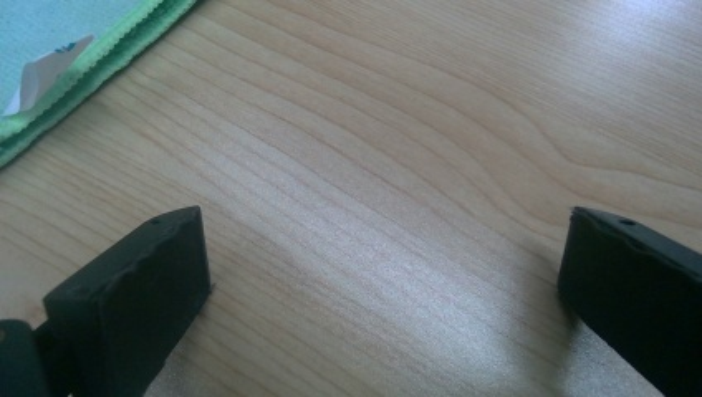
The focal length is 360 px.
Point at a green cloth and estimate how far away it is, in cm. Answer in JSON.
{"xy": [144, 23], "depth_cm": 13.7}
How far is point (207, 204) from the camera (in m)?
0.108
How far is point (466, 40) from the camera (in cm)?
13.8
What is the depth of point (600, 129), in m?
0.120
